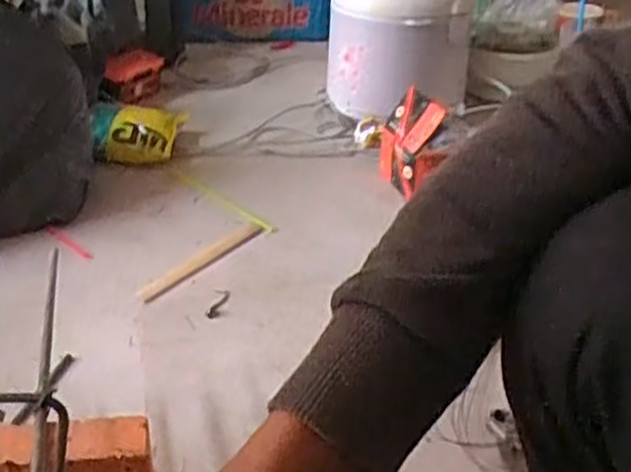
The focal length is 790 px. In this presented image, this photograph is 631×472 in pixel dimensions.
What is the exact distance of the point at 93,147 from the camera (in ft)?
3.999

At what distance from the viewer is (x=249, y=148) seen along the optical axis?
1.388 m

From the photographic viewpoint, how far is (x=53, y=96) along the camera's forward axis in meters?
1.133

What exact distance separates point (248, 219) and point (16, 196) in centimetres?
32.8

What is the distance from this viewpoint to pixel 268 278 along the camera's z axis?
100.4 cm

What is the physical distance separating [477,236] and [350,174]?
3.335 ft

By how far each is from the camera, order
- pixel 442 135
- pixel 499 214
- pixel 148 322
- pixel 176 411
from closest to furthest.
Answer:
1. pixel 499 214
2. pixel 176 411
3. pixel 148 322
4. pixel 442 135

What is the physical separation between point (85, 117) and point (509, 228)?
1.014m

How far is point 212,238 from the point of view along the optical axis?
1.128 meters

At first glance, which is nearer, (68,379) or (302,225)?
(68,379)

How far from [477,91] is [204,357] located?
0.925m

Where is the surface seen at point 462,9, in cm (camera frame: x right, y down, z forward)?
(26.4, -40.6, 145.2)

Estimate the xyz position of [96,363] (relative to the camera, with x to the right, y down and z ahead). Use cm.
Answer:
(-24.8, 14.5, 88.5)

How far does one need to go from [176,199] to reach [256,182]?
13.6 cm

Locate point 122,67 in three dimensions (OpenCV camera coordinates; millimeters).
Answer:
(-358, -313, 1479)

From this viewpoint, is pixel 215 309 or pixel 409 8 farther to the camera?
pixel 409 8

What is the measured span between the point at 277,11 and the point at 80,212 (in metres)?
0.932

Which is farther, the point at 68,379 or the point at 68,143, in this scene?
the point at 68,143

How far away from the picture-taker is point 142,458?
641 mm

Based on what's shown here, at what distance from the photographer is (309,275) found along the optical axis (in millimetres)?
1015

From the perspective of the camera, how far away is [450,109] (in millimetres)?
1183

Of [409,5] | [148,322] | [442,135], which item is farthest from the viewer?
[409,5]

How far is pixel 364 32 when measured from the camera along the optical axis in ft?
4.615
